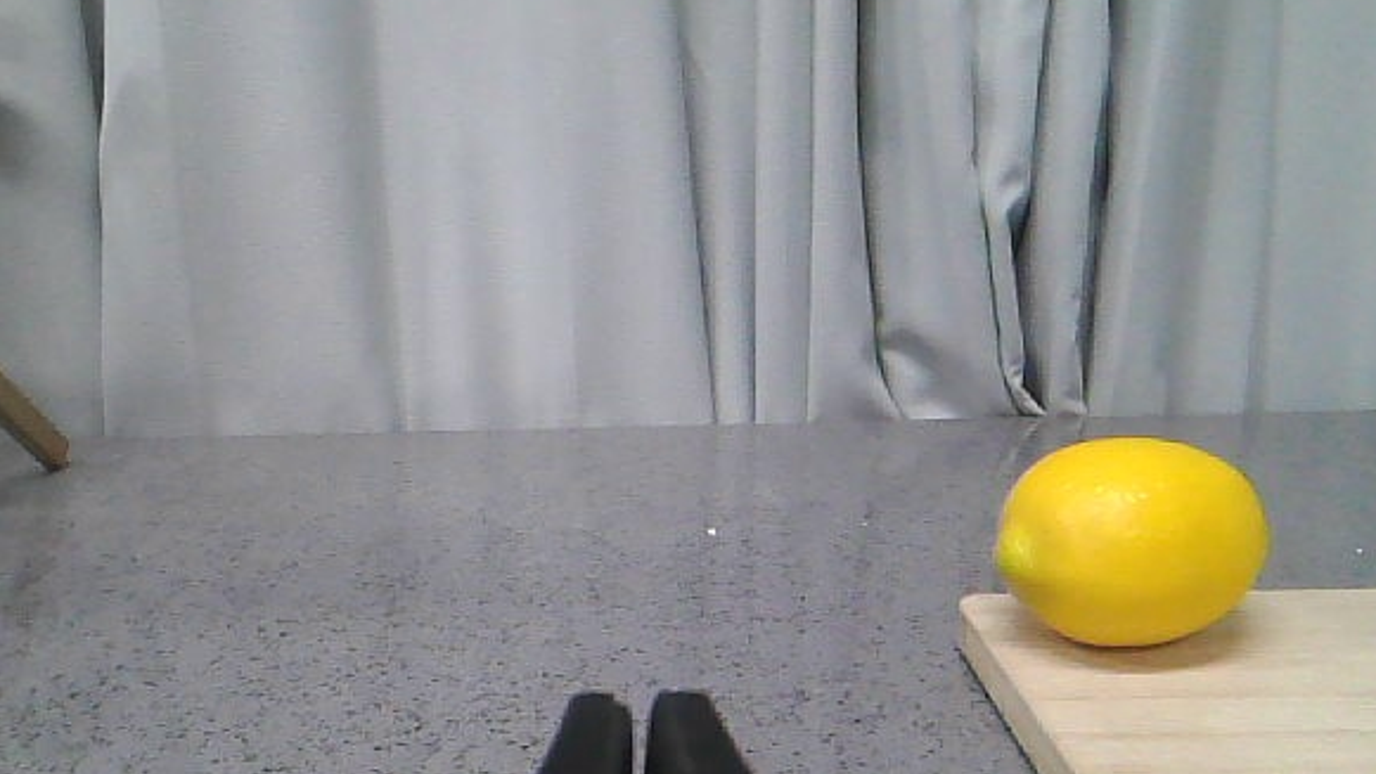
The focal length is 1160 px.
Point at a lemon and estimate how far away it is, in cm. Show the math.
Location: (1130, 538)
Endpoints: (998, 542), (1268, 542)
Apparent size = 1268 − 998 = 270 px
Actual size ≈ 7.9 cm
Depth = focal length × actual size / apparent size = 1160 × 7.9 / 270 = 33.9 cm
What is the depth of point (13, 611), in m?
0.470
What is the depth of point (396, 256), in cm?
72.7
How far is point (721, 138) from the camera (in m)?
0.708
